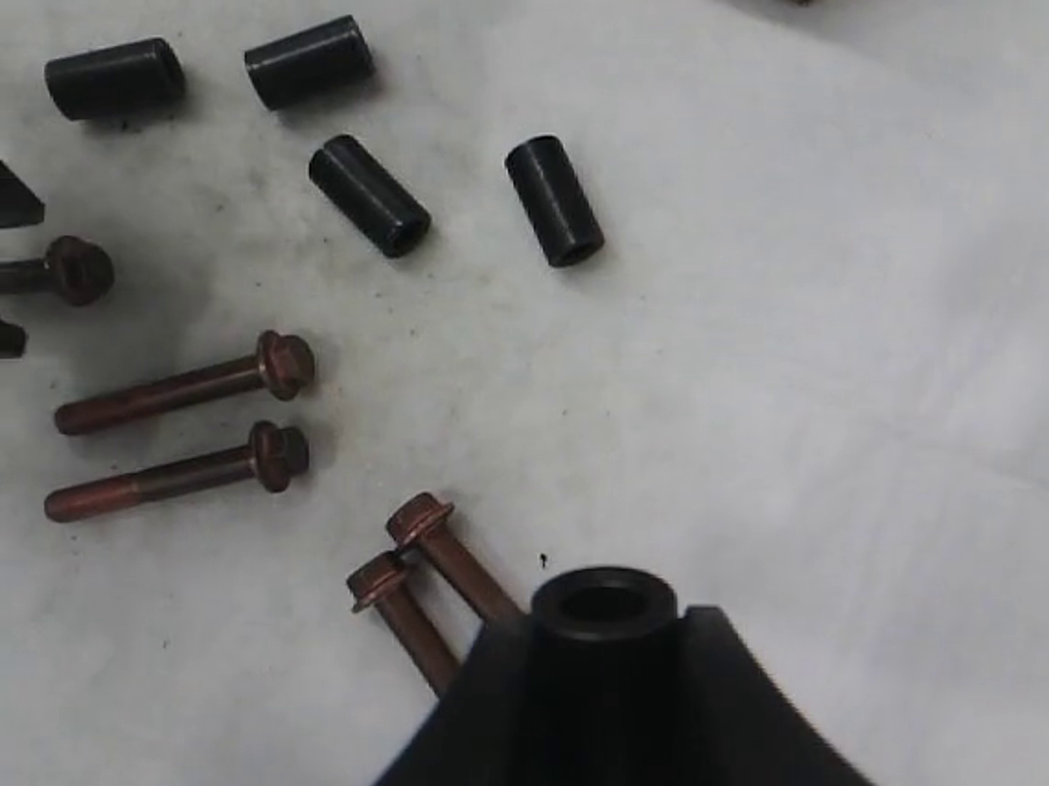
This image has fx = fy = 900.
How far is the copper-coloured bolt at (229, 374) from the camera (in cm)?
26.1
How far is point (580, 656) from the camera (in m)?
0.10
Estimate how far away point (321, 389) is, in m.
0.26
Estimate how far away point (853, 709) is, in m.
0.24
